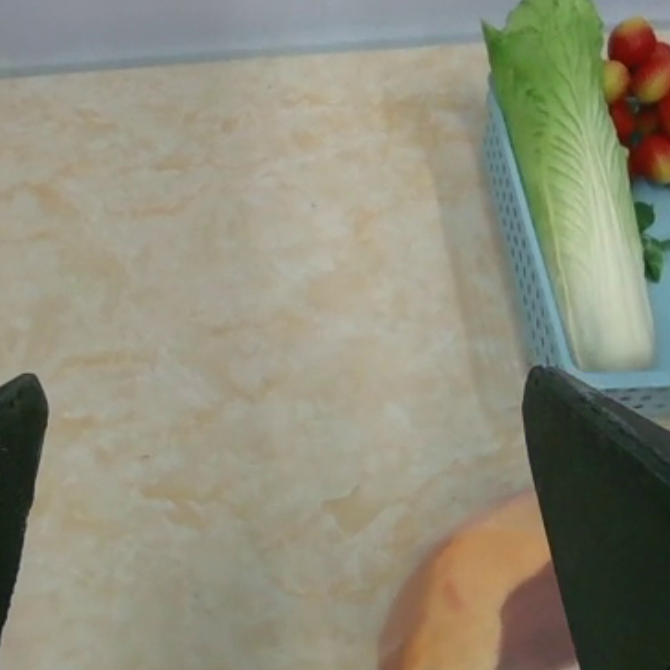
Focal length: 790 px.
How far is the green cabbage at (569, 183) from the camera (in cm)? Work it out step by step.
Physical span ≈ 7.0 cm
Opposite edges: (527, 192), (627, 172)
Apparent span = √((627 − 527)² + (192 − 172)²) = 102 px
Distance from the camera = focal length × physical span ÷ apparent span = 790 × 7.0 ÷ 102 = 54.2 cm
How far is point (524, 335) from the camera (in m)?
0.605
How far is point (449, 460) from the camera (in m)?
0.551
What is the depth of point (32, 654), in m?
0.484
